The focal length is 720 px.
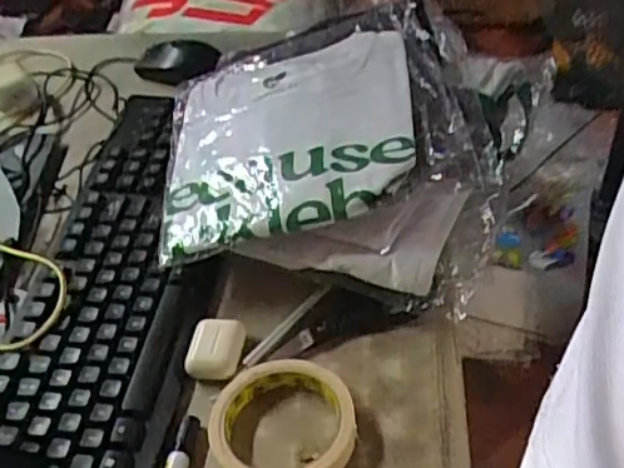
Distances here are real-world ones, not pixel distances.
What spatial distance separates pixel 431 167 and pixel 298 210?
10.3cm

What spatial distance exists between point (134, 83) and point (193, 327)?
35.6 centimetres

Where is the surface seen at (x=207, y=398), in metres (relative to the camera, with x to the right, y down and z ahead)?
(-0.075, 0.118, 0.515)

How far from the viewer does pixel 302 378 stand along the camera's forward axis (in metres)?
0.50

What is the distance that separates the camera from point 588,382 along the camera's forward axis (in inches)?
8.93

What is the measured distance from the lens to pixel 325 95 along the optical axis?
0.62 m

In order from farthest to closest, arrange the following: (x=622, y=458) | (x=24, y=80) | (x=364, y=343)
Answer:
1. (x=24, y=80)
2. (x=364, y=343)
3. (x=622, y=458)

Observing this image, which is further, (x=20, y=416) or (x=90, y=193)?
(x=90, y=193)

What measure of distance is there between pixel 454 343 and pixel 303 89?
26.3 centimetres

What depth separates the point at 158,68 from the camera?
2.614 ft

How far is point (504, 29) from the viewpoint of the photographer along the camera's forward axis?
7.189 ft

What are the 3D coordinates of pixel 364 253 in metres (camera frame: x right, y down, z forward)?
(0.039, 0.015, 0.536)

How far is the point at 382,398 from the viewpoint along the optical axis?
0.49 meters

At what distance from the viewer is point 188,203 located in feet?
1.90

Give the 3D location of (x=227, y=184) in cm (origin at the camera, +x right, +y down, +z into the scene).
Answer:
(-6.6, -3.8, 56.8)

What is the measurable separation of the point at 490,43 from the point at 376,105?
1665 millimetres

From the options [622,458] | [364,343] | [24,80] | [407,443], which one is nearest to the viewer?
[622,458]

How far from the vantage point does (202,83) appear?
0.71 m

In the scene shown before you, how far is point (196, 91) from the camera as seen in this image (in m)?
0.70

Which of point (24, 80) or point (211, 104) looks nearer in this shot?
point (211, 104)

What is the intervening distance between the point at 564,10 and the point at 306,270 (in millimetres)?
1554

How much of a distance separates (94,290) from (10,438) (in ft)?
0.42

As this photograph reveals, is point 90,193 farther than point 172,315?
Yes
